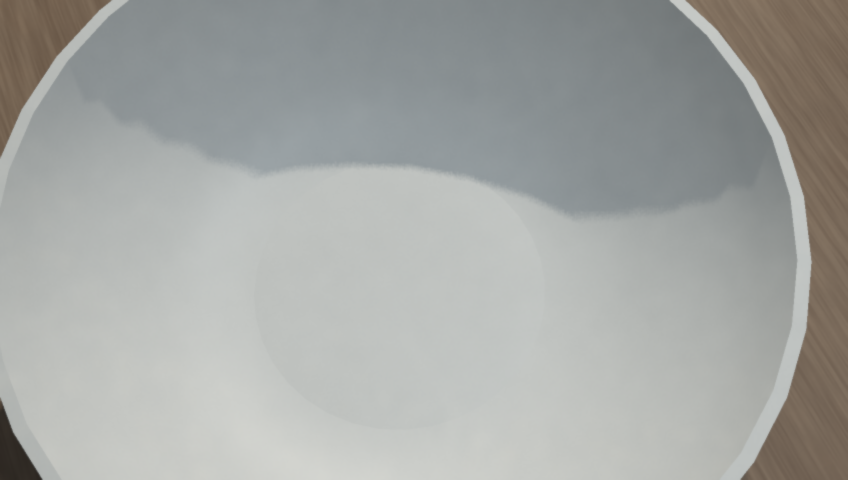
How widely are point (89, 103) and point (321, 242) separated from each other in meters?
0.068

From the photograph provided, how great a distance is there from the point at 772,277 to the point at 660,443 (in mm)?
45

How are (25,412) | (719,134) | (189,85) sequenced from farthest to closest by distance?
(189,85), (719,134), (25,412)

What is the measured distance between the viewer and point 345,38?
11.67 inches

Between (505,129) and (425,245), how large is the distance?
4.0cm

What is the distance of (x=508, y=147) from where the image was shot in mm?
296

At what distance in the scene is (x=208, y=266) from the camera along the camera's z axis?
282mm

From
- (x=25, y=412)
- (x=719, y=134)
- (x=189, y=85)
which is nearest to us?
(x=25, y=412)

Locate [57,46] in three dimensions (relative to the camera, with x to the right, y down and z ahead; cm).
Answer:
(-10.7, -5.6, 31.7)

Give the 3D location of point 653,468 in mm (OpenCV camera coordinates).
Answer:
(50, 50, 238)

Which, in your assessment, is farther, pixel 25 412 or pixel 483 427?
pixel 483 427

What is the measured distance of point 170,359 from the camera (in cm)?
26.6

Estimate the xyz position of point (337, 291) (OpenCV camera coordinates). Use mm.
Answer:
(-22, 13, 280)

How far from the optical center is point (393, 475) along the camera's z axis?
259 millimetres

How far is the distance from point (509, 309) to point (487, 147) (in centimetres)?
4.7

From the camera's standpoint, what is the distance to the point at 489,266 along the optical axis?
283mm

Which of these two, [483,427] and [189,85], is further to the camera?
[189,85]

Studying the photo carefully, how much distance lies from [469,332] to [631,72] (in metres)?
0.079

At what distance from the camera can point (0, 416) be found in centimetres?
27.1

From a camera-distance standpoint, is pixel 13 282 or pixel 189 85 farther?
pixel 189 85

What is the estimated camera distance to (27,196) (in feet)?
0.826

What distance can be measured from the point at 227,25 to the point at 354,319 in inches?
3.31

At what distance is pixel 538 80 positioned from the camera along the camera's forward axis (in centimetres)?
29.3
